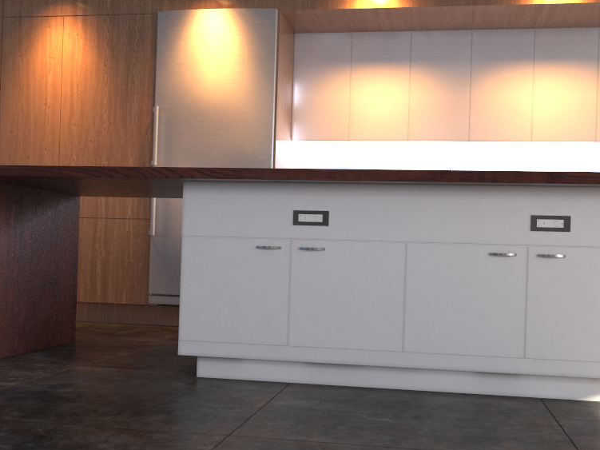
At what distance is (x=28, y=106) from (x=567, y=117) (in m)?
4.30

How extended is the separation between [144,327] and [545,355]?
10.8ft

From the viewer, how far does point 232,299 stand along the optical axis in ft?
10.6

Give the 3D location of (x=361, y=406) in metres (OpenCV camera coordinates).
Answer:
(0.24, 0.71, 2.74)

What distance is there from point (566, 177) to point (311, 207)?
3.56 ft

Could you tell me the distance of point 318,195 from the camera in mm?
3178

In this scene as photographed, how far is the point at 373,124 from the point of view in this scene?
5821mm

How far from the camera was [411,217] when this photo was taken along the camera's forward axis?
3.09 metres

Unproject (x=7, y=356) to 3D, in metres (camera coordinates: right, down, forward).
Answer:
(-1.55, 0.70, 3.78)

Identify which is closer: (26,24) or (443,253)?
(443,253)

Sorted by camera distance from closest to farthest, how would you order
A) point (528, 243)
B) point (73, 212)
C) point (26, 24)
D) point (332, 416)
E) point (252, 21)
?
1. point (332, 416)
2. point (528, 243)
3. point (73, 212)
4. point (252, 21)
5. point (26, 24)

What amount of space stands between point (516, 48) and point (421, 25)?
0.78 m

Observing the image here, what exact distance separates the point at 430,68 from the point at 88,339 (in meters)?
3.35

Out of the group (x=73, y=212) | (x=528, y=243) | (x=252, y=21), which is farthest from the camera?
(x=252, y=21)

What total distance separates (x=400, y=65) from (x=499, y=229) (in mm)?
3077

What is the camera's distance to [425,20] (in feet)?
18.1

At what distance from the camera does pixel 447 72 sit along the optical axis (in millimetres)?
5727

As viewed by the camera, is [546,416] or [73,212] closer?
[546,416]

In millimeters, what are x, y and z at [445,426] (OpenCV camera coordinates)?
(512, 708, 2449)

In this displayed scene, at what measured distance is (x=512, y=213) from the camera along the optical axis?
301cm

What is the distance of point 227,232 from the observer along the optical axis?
3.25 meters

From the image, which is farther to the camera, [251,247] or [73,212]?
[73,212]

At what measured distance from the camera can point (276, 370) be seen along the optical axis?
127 inches
